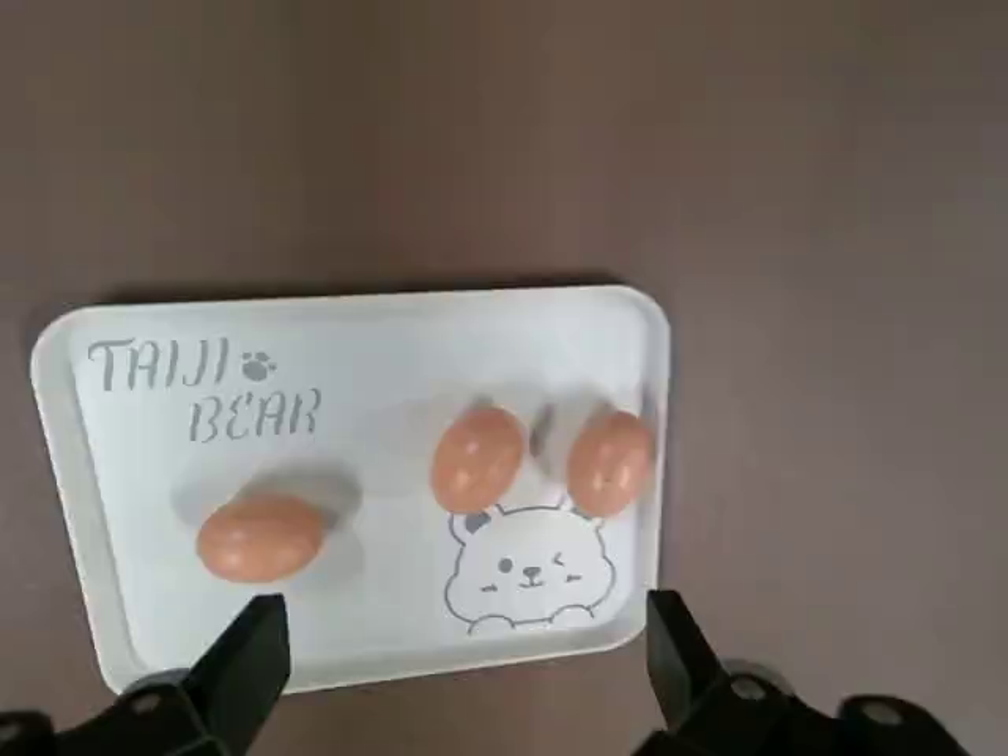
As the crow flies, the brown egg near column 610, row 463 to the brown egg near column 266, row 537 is 17.6 centimetres.
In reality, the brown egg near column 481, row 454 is 4.0 centimetres wide.
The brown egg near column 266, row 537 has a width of 4.3 centimetres.
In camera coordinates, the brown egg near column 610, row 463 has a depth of 31.7 centimetres.
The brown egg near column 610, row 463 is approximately 4.5 centimetres in width.
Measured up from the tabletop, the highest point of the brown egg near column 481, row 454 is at 3.3 centimetres.
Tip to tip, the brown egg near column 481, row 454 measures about 5.8 centimetres.
